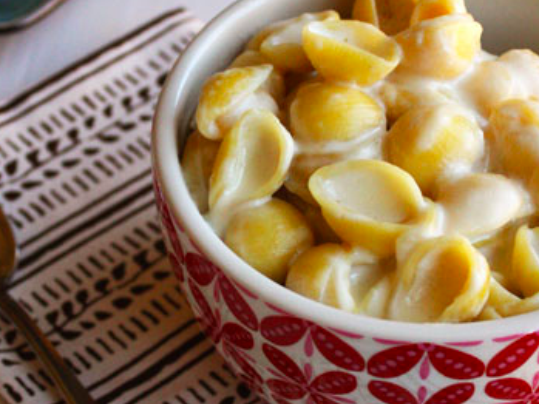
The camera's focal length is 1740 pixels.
Operator: Give the depth of the yellow pasta shell at (366, 202) relative to the camera. I need it in centimeters.
Robot: 44.4
Operator: Depth estimate for pixel (423, 175), please. I need it in centimeters.
Robot: 45.1
Operator: Quick one: depth of pixel (338, 70) in centimeters?
Robot: 46.5
Operator: Please tell me the depth of pixel (538, 228) as seen from the camera. I need it in centimeters.
Robot: 44.0
